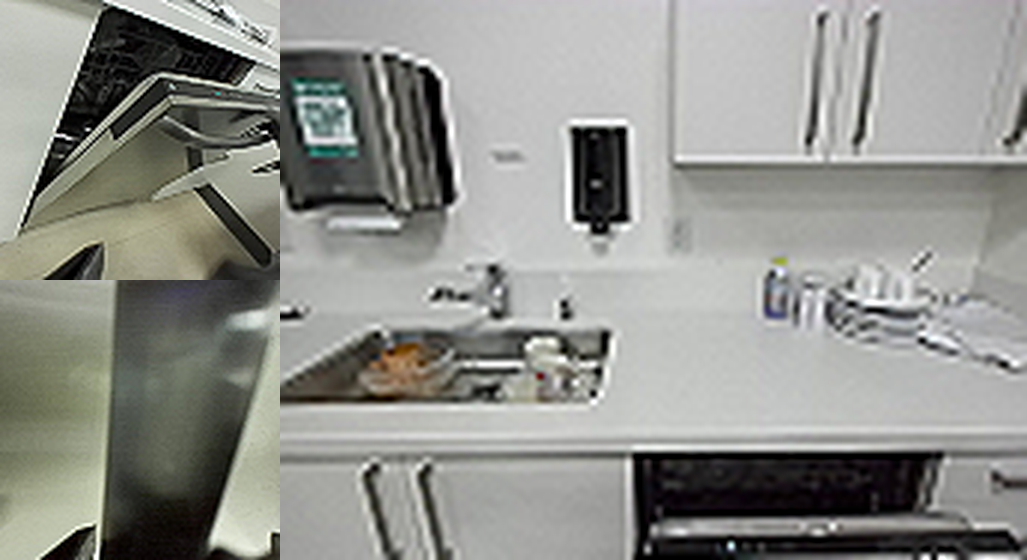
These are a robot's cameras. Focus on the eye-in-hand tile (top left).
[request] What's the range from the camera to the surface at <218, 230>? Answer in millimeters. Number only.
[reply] 1481
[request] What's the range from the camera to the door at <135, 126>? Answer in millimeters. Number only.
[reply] 486
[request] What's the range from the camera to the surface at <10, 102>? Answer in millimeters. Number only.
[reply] 508
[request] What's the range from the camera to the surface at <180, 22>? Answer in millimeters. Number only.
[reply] 548
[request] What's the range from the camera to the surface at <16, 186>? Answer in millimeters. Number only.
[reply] 695
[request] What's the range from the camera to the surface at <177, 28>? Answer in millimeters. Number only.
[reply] 550
